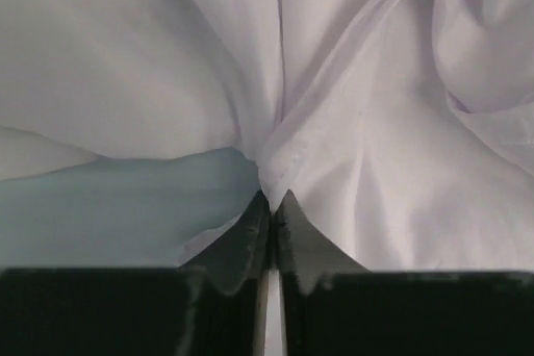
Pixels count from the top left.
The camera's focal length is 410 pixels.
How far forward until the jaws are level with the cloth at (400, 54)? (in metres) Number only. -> 0.035
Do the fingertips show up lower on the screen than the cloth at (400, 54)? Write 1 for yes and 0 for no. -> 1
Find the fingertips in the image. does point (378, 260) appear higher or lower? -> lower
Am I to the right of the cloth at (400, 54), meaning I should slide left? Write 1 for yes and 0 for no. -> 0
